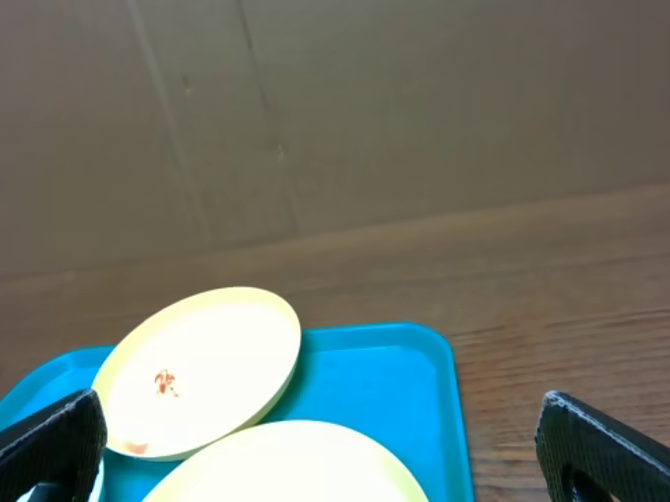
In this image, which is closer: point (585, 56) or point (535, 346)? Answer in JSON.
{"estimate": "point (535, 346)"}
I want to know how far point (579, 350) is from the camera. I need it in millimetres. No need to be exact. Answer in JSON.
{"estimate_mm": 347}
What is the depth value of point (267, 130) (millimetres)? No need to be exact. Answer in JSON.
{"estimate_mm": 604}
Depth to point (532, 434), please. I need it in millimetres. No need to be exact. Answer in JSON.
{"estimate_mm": 291}
